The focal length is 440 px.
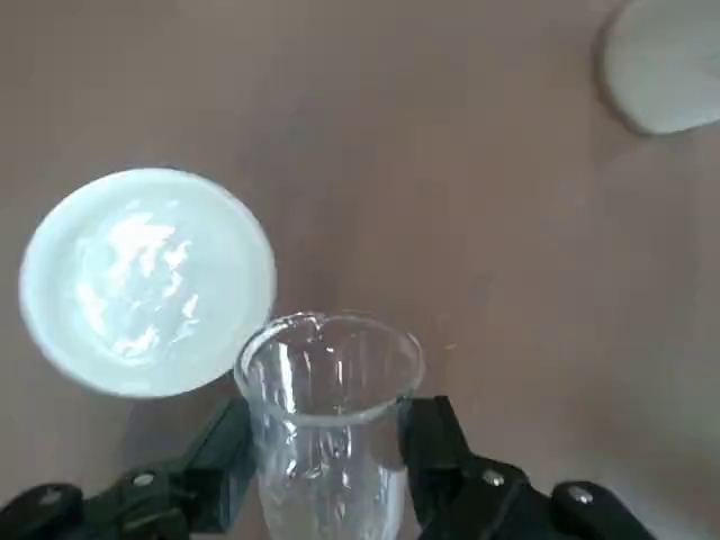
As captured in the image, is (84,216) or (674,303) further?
(674,303)

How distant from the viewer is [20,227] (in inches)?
9.44

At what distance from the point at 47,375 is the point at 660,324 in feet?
1.668

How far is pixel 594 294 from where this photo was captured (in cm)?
39.7

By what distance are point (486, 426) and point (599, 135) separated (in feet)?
0.943

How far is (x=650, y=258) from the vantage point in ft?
1.399

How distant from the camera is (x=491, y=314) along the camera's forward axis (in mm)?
354

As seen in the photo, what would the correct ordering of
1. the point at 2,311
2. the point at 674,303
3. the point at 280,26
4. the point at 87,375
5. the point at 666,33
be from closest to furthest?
1. the point at 87,375
2. the point at 2,311
3. the point at 280,26
4. the point at 666,33
5. the point at 674,303

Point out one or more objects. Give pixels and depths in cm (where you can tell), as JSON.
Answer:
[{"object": "small round white bowl", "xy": [146, 281], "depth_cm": 25.0}, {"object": "small clear measuring cup", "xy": [329, 478]}]

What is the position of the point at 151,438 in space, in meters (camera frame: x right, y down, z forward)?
(-0.128, 0.099, 0.260)

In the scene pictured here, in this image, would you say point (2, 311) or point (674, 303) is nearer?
point (2, 311)

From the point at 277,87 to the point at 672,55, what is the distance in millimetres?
322

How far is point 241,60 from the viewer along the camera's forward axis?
287 millimetres

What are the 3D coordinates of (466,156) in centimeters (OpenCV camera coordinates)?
(8.3, -9.5, 35.0)

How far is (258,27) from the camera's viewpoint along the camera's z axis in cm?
29.2

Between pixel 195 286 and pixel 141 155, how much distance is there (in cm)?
8.7

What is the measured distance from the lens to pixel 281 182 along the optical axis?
0.295 metres

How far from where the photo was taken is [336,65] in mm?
312
